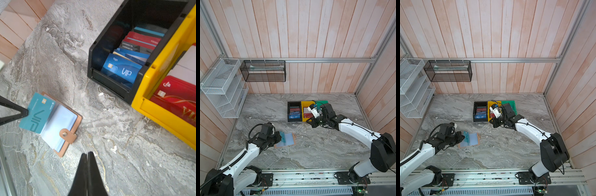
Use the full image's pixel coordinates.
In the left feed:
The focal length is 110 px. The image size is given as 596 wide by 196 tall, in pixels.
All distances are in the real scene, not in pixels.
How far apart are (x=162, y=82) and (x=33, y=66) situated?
0.423 m

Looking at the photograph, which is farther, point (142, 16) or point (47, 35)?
point (47, 35)

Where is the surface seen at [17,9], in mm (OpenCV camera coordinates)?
(-369, -381, 457)

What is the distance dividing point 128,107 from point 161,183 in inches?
5.02

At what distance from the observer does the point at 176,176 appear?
0.192m

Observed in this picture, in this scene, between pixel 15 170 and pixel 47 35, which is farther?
pixel 47 35

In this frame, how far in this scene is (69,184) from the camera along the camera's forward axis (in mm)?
237

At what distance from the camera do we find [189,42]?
0.773ft

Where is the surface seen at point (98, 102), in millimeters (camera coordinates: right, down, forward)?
(-2, 10, 272)

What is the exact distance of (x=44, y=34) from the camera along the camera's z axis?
1.444 ft

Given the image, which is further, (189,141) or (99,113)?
(99,113)

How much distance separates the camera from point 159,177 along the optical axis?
19.8 centimetres

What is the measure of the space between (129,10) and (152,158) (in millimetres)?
285

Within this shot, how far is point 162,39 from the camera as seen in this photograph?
18.0 cm

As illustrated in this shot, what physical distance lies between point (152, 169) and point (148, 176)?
0.043ft

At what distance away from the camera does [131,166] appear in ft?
0.700

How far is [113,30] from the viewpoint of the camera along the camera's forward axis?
23.9 centimetres
